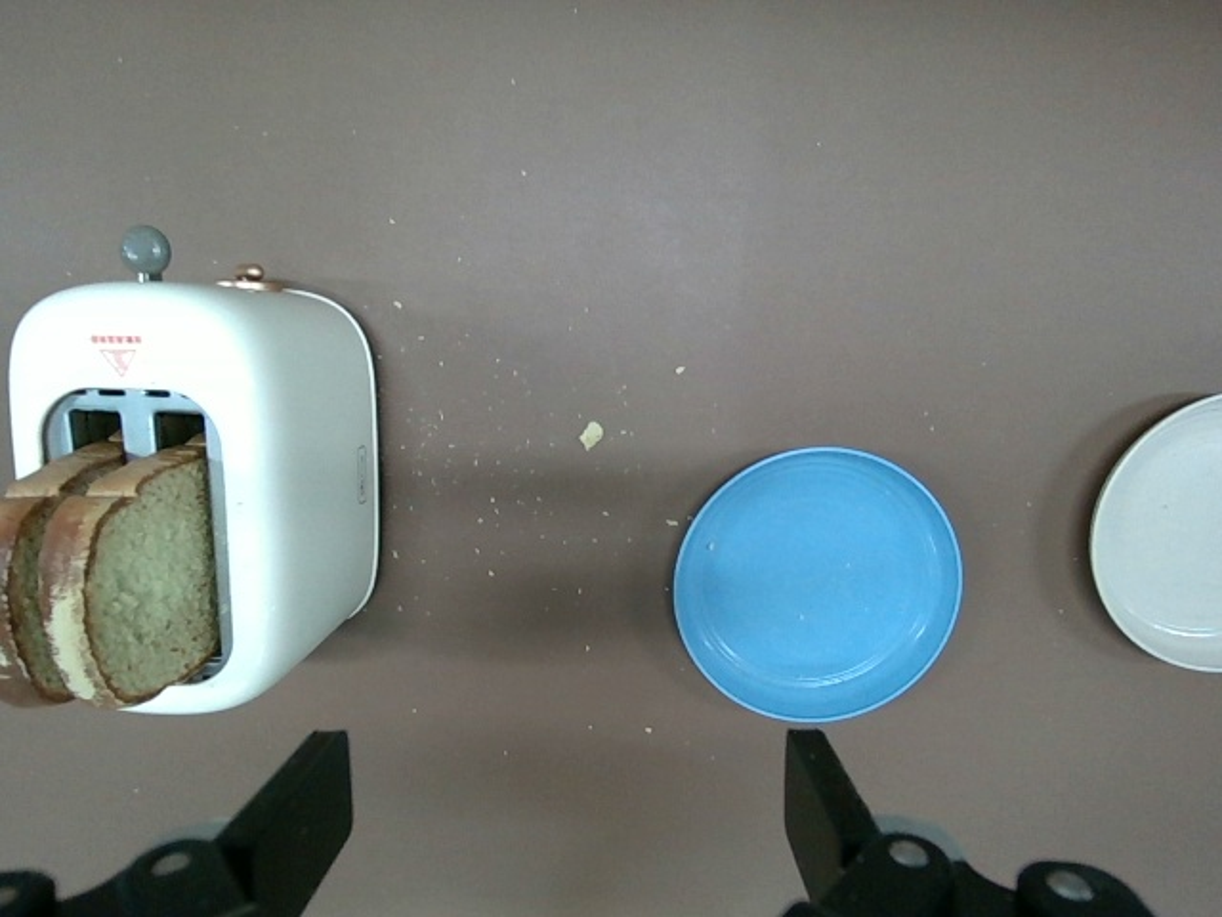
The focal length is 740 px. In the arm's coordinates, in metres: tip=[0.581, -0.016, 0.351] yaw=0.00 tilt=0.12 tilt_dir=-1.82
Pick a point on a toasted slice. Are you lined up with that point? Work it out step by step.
Toasted slice: at (125, 562)
Spot straight below the gripper: (617, 451)
Gap right in the picture ≈ -0.208 m
Gap up in the picture ≈ -0.007 m
Picture right, in the arm's axes = (cos(yaw), sin(yaw)) = (cos(0.00), sin(0.00)) = (1.000, 0.000)
Picture up, in the arm's axes = (-sin(yaw), cos(yaw)) = (0.000, 1.000)
Move = gap right * picture right + gap up * picture up = -0.208 * (1.000, 0.000) + (-0.007) * (0.000, 1.000) = (-0.208, -0.007) m
Goal = tip + move = (0.581, -0.016) + (-0.208, -0.007) = (0.373, -0.023) m
Length of the move = sqrt((-0.208)^2 + (-0.007)^2) = 0.208 m
Lined up (within 0.02 m)? 0.208 >= 0.02, so no
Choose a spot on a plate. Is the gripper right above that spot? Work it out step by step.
Plate: at (821, 568)
Spot straight below the gripper: (617, 451)
Gap right in the picture ≈ 0.144 m
Gap up in the picture ≈ -0.085 m
Picture right, in the arm's axes = (cos(yaw), sin(yaw)) = (cos(0.00), sin(0.00)) = (1.000, 0.000)
Picture up, in the arm's axes = (-sin(yaw), cos(yaw)) = (0.000, 1.000)
Move = gap right * picture right + gap up * picture up = 0.144 * (1.000, 0.000) + (-0.085) * (0.000, 1.000) = (0.144, -0.085) m
Goal = tip + move = (0.581, -0.016) + (0.144, -0.085) = (0.725, -0.101) m
Length of the move = sqrt(0.144^2 + (-0.085)^2) = 0.167 m
Lined up (within 0.02 m)? 0.167 >= 0.02, so no
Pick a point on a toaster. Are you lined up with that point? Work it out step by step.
Toaster: at (249, 362)
Spot straight below the gripper: (617, 451)
Gap right in the picture ≈ -0.172 m
Gap up in the picture ≈ 0.075 m
Picture right, in the arm's axes = (cos(yaw), sin(yaw)) = (cos(0.00), sin(0.00)) = (1.000, 0.000)
Picture up, in the arm's axes = (-sin(yaw), cos(yaw)) = (0.000, 1.000)
Move = gap right * picture right + gap up * picture up = -0.172 * (1.000, 0.000) + 0.075 * (0.000, 1.000) = (-0.172, 0.075) m
Goal = tip + move = (0.581, -0.016) + (-0.172, 0.075) = (0.409, 0.059) m
Length of the move = sqrt((-0.172)^2 + 0.075^2) = 0.188 m
Lined up (within 0.02 m)? 0.188 >= 0.02, so no
